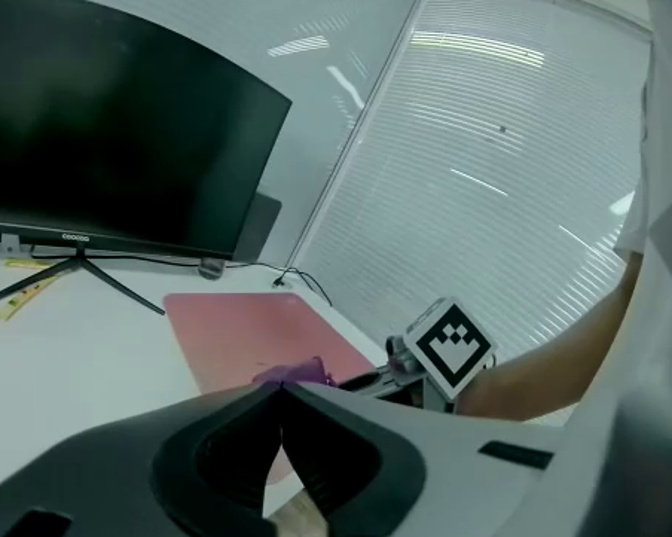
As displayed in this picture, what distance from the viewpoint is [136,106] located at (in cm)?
19.6

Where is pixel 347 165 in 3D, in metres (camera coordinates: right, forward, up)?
(0.057, 0.888, 0.418)

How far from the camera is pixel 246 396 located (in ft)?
0.27

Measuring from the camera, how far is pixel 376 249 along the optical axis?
0.82 meters

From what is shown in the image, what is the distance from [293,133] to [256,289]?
51.3 centimetres

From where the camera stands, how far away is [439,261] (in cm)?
71.7

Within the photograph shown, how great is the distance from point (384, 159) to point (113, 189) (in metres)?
0.84

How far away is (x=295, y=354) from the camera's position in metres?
0.46

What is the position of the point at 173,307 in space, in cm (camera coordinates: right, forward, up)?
(-31.7, 36.3, -7.8)

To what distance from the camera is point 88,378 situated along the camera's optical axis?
0.15 meters

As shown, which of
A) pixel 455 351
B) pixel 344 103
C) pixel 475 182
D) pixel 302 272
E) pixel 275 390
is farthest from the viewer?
pixel 302 272

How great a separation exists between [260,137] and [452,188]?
61.3 cm

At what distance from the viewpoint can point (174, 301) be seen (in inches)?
14.97

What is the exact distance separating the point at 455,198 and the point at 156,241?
2.684 ft

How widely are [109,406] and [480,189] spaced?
96.8 centimetres

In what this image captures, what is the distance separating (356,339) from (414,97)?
91.5cm

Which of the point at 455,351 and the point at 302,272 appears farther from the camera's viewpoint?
the point at 302,272

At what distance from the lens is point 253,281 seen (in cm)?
65.9

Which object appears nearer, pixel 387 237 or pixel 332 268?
pixel 387 237

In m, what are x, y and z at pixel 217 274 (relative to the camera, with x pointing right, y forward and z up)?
(-0.311, 0.539, -0.016)

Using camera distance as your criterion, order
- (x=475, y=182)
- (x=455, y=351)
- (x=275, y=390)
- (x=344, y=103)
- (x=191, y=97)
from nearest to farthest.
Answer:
(x=275, y=390), (x=455, y=351), (x=191, y=97), (x=475, y=182), (x=344, y=103)

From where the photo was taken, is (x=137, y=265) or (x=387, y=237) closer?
(x=137, y=265)

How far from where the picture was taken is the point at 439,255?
2.358 ft
